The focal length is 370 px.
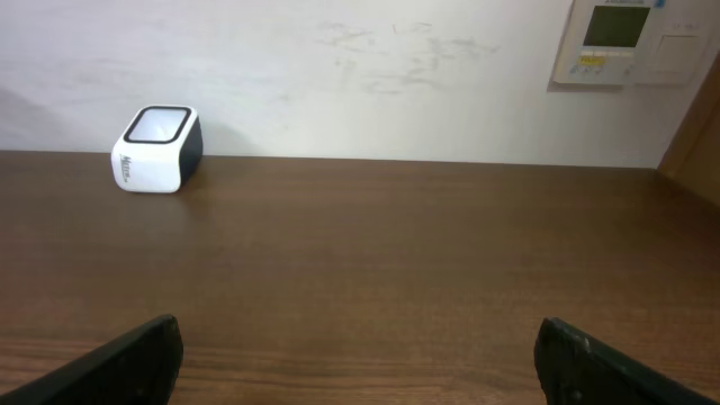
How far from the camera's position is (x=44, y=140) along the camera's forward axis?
0.608 meters

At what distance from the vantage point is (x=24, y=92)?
56.9 cm

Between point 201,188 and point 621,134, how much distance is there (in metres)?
0.688

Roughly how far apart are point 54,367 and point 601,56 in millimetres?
742

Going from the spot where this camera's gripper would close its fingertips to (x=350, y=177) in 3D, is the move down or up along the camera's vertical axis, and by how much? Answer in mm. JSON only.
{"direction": "up", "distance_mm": 72}

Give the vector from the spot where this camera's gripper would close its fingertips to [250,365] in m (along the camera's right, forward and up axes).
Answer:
(-0.080, 0.180, -0.089)

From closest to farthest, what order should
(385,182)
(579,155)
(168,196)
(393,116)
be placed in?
(168,196)
(385,182)
(393,116)
(579,155)

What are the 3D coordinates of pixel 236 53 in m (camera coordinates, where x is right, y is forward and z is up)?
(-0.179, 0.543, 0.221)

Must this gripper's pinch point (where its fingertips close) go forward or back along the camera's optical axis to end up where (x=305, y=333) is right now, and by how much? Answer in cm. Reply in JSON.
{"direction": "forward", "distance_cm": 20.9}

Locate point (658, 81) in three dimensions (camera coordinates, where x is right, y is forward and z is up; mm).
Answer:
(477, 571, 189)

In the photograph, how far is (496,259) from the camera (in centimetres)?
40.3

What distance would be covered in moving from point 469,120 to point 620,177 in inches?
10.96

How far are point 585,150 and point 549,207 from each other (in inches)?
7.88

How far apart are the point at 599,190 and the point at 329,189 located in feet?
1.385

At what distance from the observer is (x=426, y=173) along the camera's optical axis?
591 millimetres

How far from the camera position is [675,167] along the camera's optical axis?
622 millimetres

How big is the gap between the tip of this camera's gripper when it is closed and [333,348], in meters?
0.215

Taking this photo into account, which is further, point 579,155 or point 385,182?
point 579,155

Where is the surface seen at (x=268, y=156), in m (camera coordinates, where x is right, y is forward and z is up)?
(-0.151, 0.625, 0.076)

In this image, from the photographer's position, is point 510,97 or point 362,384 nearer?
point 362,384

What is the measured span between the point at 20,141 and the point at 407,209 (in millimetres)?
655

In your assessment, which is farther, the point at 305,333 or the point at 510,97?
the point at 510,97

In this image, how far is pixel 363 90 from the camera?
1.885 feet

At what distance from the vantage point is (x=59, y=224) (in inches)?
16.75

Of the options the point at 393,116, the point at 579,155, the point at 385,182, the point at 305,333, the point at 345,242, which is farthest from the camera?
the point at 579,155

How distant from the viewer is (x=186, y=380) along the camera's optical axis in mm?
262

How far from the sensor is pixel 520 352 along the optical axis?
0.969 feet
